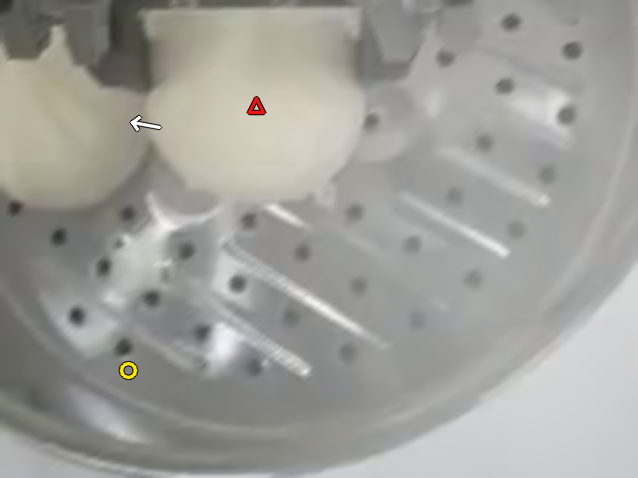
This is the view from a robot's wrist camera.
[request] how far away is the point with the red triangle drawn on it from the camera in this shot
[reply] Around 7.5 in
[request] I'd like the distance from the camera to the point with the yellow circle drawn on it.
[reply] Around 10.5 in
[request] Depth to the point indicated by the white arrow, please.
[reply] Around 10.1 in
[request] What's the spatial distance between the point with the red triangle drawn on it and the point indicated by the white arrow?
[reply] Around 3.4 in
